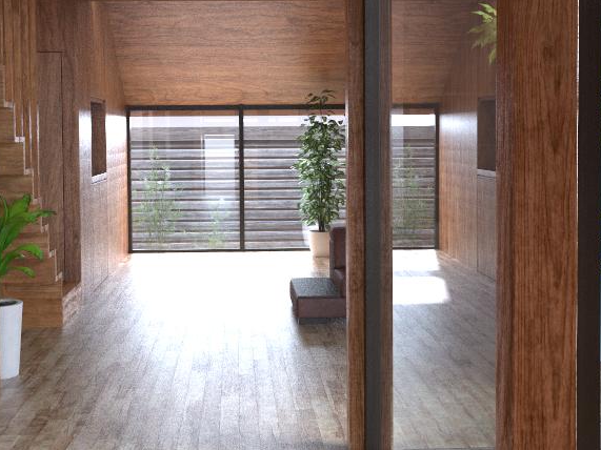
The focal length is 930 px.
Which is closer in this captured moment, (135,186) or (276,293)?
(276,293)

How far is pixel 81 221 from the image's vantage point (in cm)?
682

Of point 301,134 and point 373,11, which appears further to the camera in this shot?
point 301,134

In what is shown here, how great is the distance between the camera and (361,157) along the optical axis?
354 cm

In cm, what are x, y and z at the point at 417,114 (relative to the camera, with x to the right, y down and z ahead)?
(33, -31, 262)

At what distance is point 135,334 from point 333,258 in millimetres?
1563

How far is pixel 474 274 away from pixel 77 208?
16.9 feet

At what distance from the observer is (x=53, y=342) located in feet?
18.4

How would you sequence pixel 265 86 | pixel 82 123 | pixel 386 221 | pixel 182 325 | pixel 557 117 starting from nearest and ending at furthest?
1. pixel 557 117
2. pixel 386 221
3. pixel 182 325
4. pixel 82 123
5. pixel 265 86

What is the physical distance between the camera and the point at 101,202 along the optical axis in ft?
25.7

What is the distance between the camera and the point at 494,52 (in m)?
1.83

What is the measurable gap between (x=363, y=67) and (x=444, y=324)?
56.1 inches

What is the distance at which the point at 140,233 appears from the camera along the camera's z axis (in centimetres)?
983

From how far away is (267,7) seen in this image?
8.33m

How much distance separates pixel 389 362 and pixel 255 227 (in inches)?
268

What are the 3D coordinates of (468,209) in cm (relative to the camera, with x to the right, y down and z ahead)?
(37, -3, 206)

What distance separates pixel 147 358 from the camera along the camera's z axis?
5.22 metres

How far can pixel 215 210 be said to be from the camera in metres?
9.86

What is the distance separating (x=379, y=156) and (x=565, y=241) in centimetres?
188

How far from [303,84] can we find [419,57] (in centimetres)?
697

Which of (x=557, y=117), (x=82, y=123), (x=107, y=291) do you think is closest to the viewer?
(x=557, y=117)

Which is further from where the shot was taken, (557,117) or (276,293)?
(276,293)

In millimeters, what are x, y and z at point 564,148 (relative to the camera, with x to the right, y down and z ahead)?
(407, -118, 1446)
